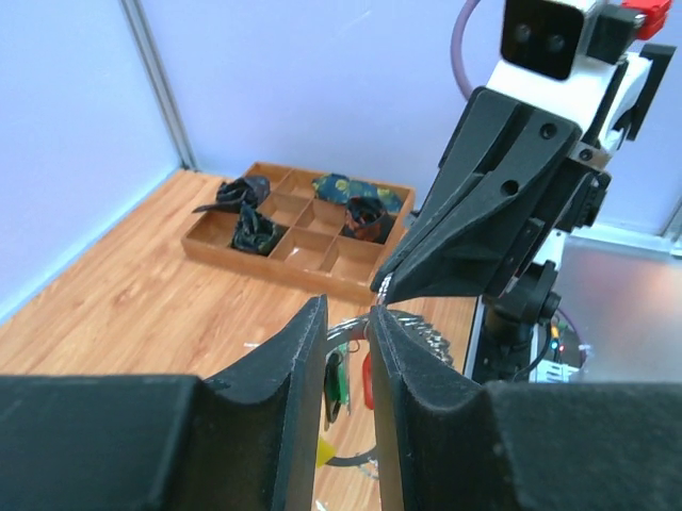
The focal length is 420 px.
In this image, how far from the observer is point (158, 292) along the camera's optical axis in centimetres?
69.6

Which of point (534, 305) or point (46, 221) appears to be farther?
point (46, 221)

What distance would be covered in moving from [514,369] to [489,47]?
48.6 cm

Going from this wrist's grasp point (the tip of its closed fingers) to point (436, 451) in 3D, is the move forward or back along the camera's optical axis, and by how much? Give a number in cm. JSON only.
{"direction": "back", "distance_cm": 9.8}

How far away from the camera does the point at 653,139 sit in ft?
2.12

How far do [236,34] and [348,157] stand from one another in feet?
1.01

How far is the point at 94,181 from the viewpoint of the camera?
0.80 meters

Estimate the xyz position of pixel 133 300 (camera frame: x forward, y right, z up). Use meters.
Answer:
(0.685, -0.354, -0.069)

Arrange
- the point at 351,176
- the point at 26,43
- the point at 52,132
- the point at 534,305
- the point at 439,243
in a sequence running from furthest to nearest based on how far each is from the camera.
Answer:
the point at 351,176, the point at 52,132, the point at 26,43, the point at 534,305, the point at 439,243

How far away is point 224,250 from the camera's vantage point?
0.69 metres

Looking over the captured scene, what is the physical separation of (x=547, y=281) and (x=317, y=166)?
56.4 cm

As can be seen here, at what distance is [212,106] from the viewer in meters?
0.89

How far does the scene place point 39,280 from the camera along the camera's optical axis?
728 mm

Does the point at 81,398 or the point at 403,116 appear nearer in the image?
the point at 81,398

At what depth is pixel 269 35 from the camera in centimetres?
74.5

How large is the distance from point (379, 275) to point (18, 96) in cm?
74.9

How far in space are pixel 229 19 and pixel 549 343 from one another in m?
0.76

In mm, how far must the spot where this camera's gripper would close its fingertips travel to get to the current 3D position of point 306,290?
533

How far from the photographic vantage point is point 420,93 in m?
0.72

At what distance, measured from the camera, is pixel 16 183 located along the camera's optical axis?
0.67 metres

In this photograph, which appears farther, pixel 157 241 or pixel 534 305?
pixel 157 241

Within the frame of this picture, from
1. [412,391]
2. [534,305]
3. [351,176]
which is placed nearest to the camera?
[412,391]

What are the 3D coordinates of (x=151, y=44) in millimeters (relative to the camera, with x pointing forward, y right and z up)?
(832, -396, 435)

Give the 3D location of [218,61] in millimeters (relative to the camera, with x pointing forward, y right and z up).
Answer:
(813, -253, 390)

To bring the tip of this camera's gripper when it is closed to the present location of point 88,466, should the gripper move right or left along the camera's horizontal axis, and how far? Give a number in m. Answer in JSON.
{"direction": "left", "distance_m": 0.019}

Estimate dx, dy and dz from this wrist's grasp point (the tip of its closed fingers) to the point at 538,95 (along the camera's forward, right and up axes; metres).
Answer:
(0.067, 0.101, 0.105)

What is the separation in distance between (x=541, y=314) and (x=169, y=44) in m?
0.84
